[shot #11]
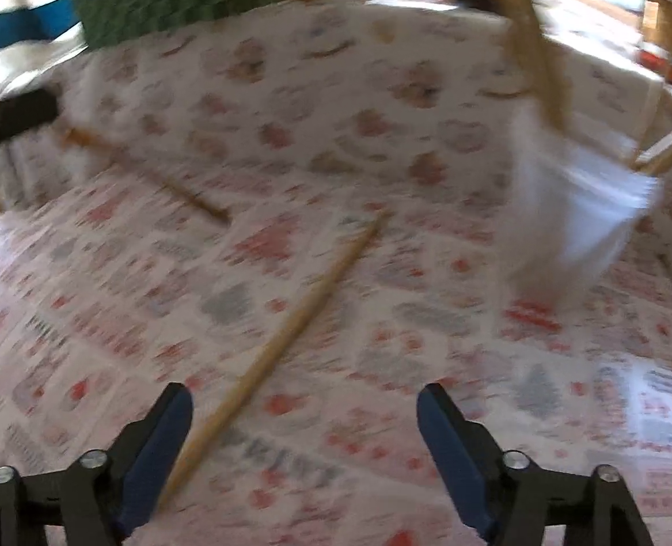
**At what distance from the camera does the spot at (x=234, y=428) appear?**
0.141 meters.

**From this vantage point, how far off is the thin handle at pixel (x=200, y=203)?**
0.270 meters.

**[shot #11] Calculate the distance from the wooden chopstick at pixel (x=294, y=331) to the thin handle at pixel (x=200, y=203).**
0.153 meters.

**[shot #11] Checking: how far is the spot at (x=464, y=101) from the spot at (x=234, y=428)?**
0.254 meters.

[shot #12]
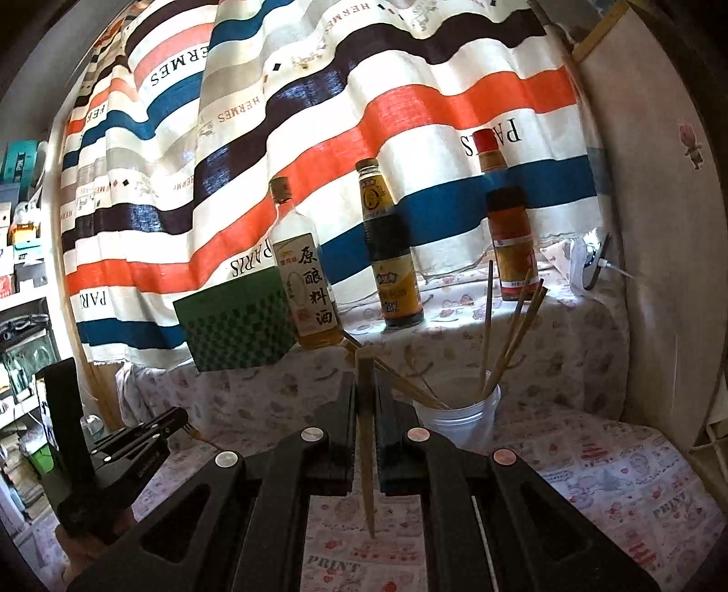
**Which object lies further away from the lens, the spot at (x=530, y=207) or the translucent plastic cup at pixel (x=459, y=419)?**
The spot at (x=530, y=207).

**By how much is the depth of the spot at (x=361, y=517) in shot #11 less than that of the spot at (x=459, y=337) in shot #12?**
0.231 meters.

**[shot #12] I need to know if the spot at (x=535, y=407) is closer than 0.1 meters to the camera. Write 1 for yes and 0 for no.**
0

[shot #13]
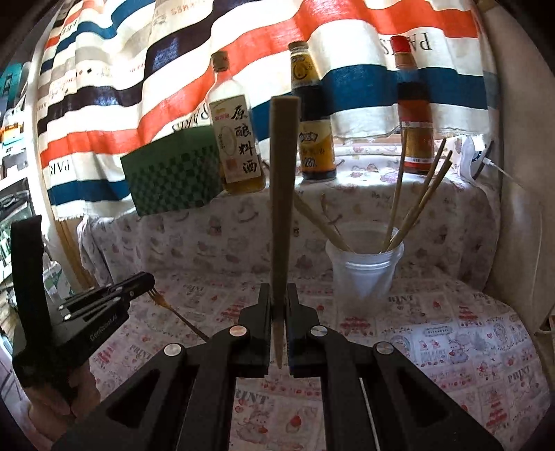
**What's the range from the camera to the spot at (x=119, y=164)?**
0.389 meters.

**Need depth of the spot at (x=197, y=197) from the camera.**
0.326 meters.

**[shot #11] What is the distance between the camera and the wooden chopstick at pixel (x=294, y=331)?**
0.181 meters.

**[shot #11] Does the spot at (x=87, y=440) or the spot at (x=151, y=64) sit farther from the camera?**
The spot at (x=151, y=64).

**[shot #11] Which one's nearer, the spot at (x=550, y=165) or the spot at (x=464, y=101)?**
The spot at (x=550, y=165).

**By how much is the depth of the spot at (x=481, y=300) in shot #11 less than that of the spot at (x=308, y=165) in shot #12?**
0.177 meters.

